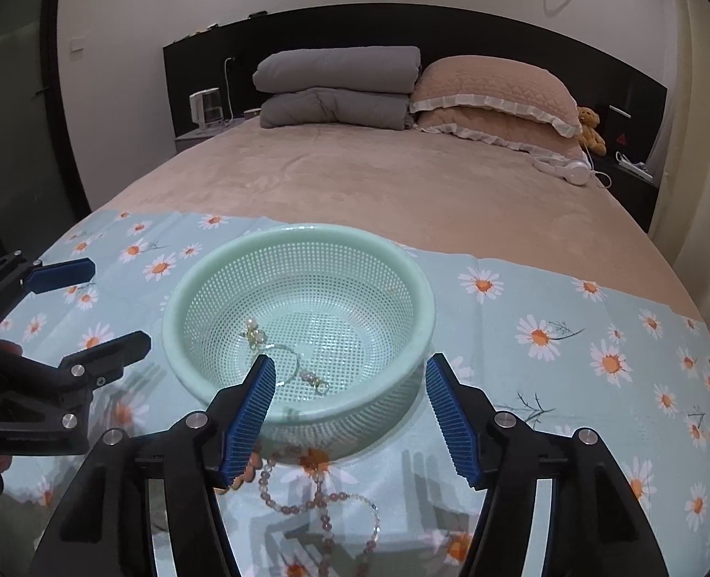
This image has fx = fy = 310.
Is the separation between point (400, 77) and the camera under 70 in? Yep
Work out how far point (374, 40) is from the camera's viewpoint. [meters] 1.092 m
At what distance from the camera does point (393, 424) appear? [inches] 8.9 in
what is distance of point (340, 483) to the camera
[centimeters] 18.9 cm
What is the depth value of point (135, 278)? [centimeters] 35.8 cm
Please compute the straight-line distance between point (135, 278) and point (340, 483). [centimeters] 38.2 cm
